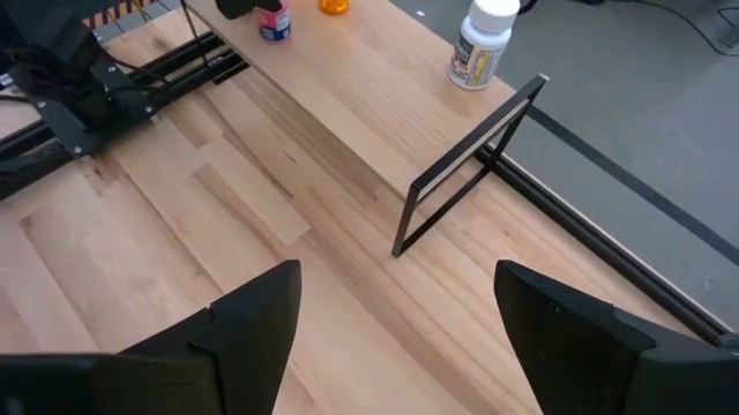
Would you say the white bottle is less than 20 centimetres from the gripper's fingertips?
No.

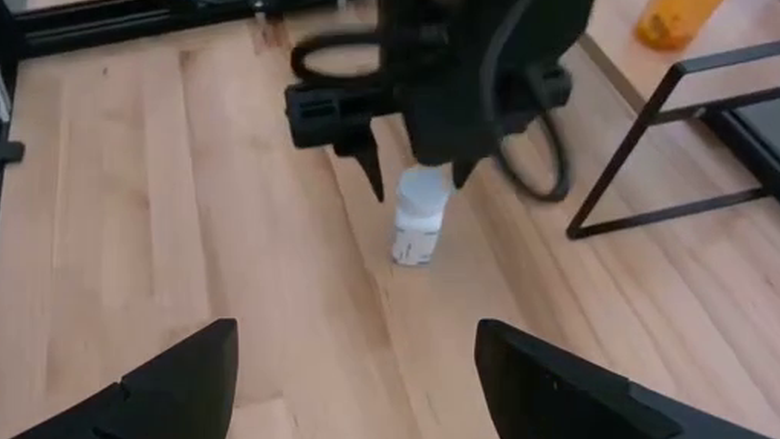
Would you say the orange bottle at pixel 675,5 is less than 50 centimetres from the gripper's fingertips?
Yes.

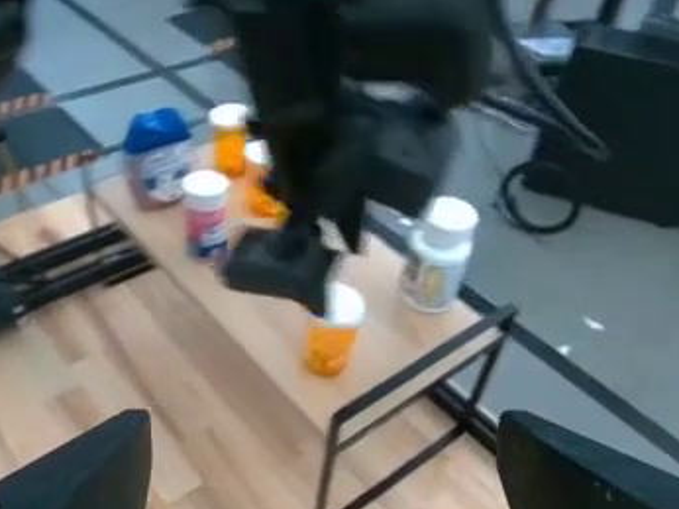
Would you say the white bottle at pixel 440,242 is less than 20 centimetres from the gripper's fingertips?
No.

